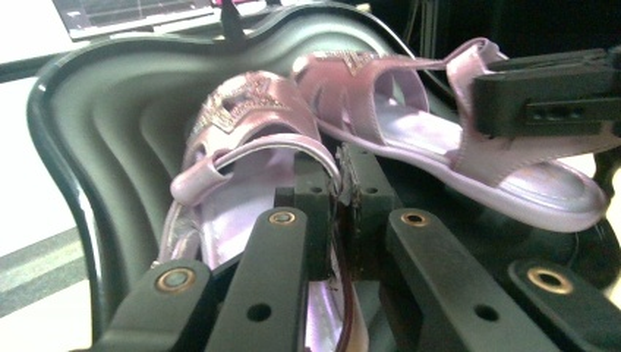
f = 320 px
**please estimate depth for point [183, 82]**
That's 22.2 cm.

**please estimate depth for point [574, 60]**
That's 11.5 cm.

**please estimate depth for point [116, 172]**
That's 17.6 cm.

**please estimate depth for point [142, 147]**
That's 18.7 cm.

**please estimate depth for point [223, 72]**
That's 23.4 cm.

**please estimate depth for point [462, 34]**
That's 121.3 cm.

